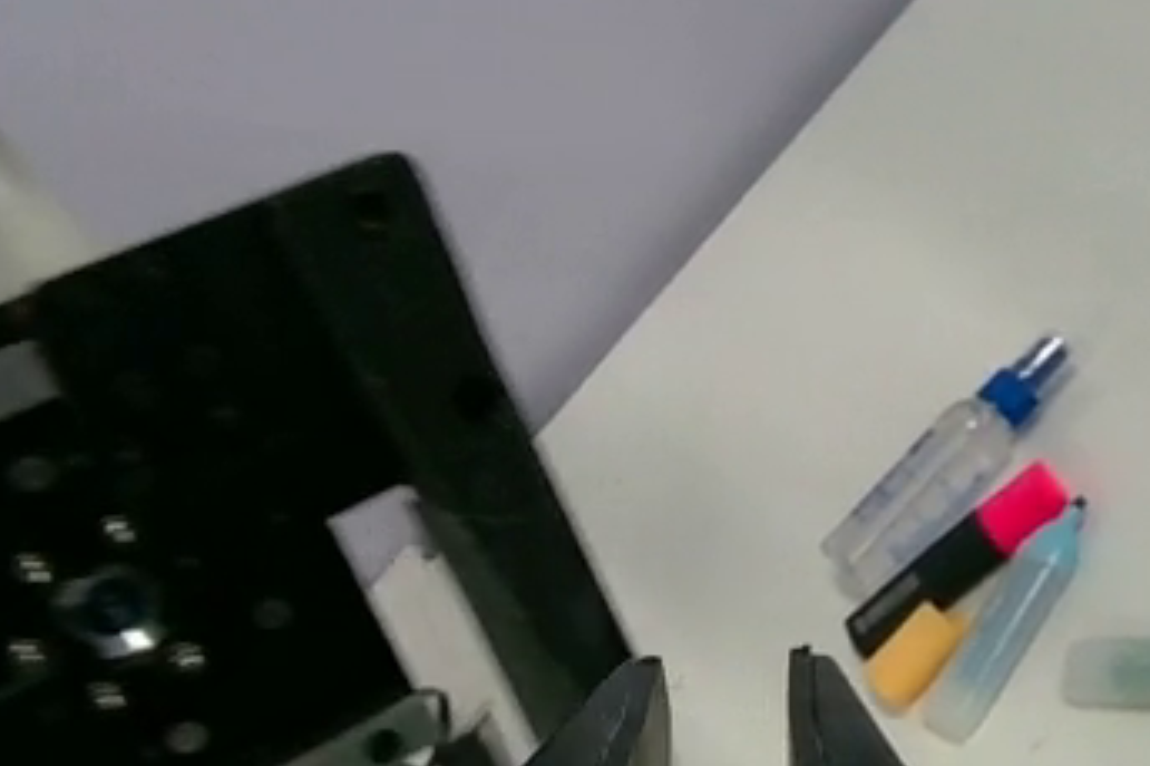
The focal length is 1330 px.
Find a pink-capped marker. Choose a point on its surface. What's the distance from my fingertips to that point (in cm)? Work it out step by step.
Where the fingertips would meet: at (728, 686), depth ≈ 14.9 cm
Pink-capped marker: at (1031, 496), depth ≈ 50.8 cm
Ahead = object depth - fingertip depth = 50.8 - 14.9 = 35.9 cm
Right of the fingertips ≈ 10.3 cm
Down from the fingertips ≈ -2.6 cm
Distance = √(ahead² + right² + down²) = √(35.9² + 10.3² + (-2.6)²) = 37.4 cm
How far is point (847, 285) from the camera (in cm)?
67.7
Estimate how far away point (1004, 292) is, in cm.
59.9
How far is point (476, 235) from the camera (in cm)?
75.5
